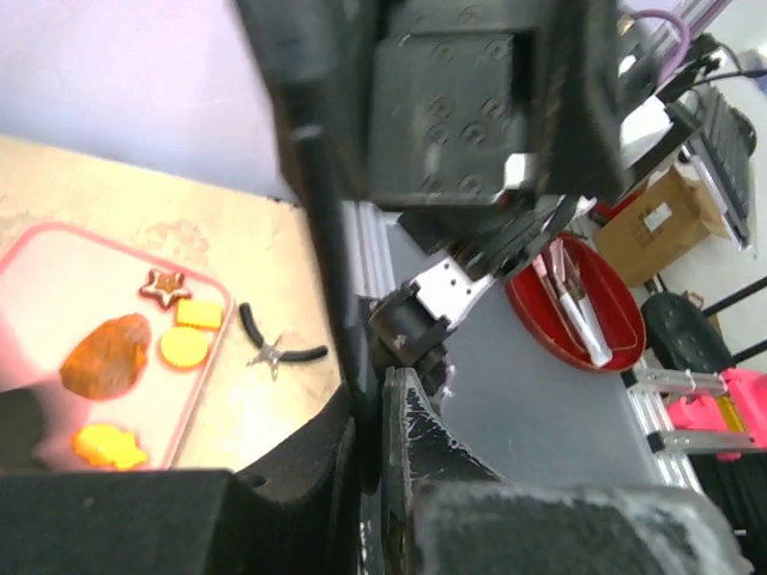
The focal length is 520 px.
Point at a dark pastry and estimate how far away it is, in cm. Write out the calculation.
Position in the image: (106, 362)
Edge pixels: (76, 393), (148, 322)
Apparent size = √((148 − 76)² + (393 − 322)²) = 101 px
Actual size ≈ 9.3 cm
Distance = focal length × actual size / apparent size = 520 × 9.3 / 101 = 47.9 cm
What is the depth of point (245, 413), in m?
0.540
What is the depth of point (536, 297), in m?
0.872
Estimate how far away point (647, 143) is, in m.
0.411
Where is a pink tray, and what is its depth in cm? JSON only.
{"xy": [66, 278], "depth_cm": 52.6}
